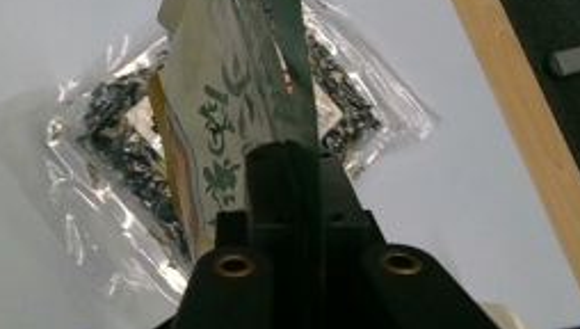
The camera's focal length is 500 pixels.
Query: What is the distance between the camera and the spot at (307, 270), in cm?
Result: Approximately 8.0 centimetres.
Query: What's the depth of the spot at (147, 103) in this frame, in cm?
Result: Approximately 31.1 centimetres.
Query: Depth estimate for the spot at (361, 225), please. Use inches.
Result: Approximately 3.2 inches.
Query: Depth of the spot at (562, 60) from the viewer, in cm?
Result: Approximately 141.2 centimetres.
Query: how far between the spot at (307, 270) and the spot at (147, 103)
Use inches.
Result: Approximately 10.1 inches.
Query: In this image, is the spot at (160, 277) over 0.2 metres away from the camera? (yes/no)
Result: Yes.
